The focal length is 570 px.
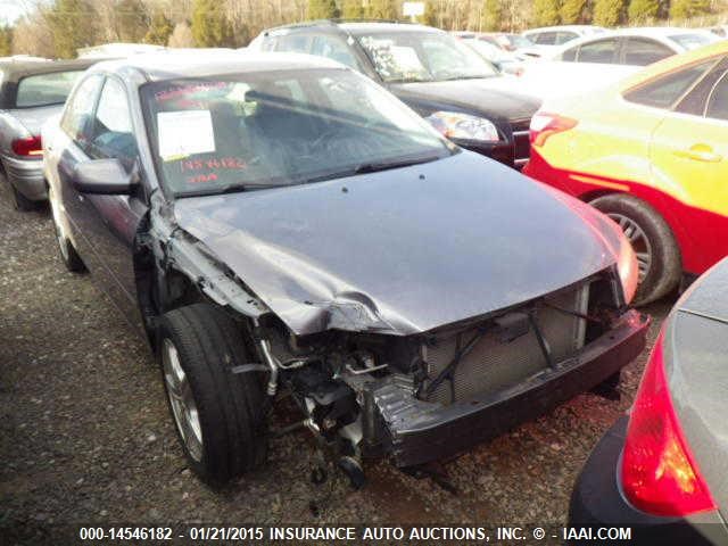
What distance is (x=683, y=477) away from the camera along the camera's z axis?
1123 mm

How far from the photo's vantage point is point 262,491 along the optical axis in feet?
7.47

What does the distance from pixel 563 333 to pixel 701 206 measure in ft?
4.86

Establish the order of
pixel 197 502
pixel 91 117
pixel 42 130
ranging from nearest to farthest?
pixel 197 502, pixel 91 117, pixel 42 130

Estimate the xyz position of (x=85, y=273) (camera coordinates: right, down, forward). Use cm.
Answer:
(-218, 0, 446)

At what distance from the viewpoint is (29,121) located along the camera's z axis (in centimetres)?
549

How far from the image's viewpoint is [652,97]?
3398 mm

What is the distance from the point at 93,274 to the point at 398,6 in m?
32.0

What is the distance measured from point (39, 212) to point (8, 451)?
4201 mm

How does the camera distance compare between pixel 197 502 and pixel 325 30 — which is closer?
pixel 197 502

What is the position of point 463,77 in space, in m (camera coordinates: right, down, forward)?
(1.03, -2.02, 5.91)

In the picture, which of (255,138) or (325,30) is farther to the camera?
(325,30)

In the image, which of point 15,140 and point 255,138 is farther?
point 15,140

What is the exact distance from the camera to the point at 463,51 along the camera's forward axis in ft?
20.7

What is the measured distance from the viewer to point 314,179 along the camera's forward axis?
262 cm

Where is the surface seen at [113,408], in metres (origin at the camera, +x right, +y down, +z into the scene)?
(-1.24, 0.67, 2.82)

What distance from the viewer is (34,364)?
3219mm

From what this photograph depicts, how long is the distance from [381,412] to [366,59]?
4.76m

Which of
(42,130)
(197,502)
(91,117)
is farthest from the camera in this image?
(42,130)

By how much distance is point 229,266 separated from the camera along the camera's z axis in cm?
203

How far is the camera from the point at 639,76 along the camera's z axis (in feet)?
11.6

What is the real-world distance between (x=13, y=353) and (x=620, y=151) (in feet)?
12.3

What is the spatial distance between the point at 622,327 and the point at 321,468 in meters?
1.30
